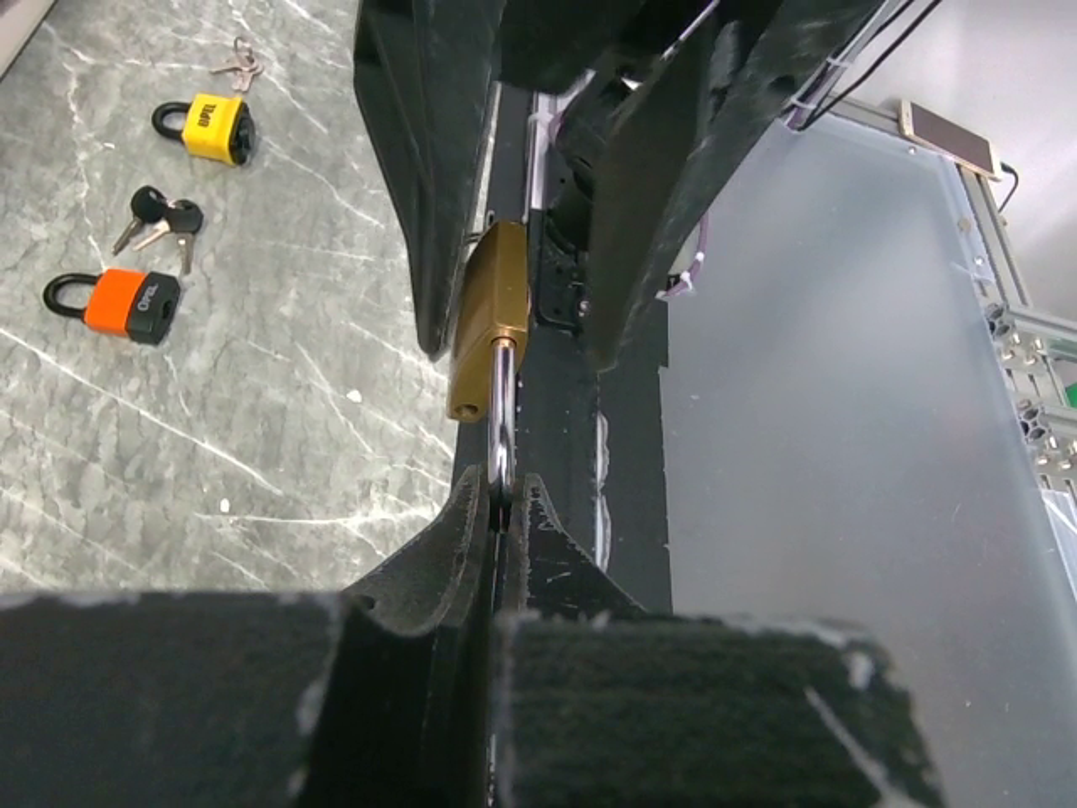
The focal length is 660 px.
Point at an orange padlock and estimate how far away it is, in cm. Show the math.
Pixel: (132, 303)
Edges: (53, 280), (173, 314)
Size in the image = sqrt((173 - 53)**2 + (314 - 280)**2) = 125 px
Actual size ~ 7.5 cm
Depth = focal length * actual size / size in the image = 660 * 7.5 / 125 = 39.6 cm
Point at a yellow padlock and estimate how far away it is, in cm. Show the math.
Pixel: (219, 127)
Edges: (153, 125), (254, 131)
Size in the image = sqrt((254 - 153)**2 + (131 - 125)**2) = 101 px
Actual size ~ 7.3 cm
Depth = focal length * actual size / size in the image = 660 * 7.3 / 101 = 47.7 cm
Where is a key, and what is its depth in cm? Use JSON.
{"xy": [147, 202], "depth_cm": 44.7}
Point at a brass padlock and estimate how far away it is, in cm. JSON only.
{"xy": [495, 307], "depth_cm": 13.5}
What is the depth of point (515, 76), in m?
0.179
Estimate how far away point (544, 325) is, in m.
0.513
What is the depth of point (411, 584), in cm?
8.4
